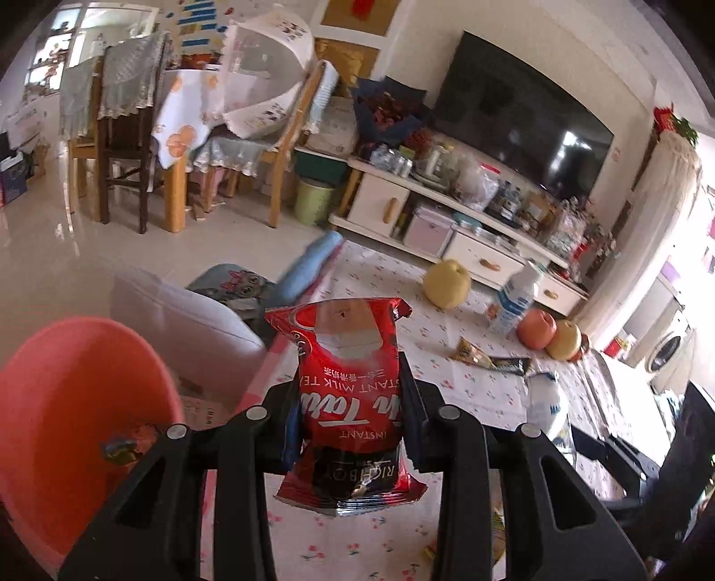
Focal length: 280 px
The distance from the camera to pixel x=166, y=267 is 92 cm.
The estimated distance from pixel x=428, y=325 to pixel x=477, y=285 is 133 cm.
The 3D distance between pixel x=233, y=189 and pixel x=166, y=267 comes to 83 cm.
The distance separating pixel x=150, y=153 and pixel x=428, y=196 is roughly 134 cm.
From where the picture was taken, pixel x=477, y=285 is about 155 cm away.
The camera sees pixel x=150, y=153 at a depth of 82 cm.
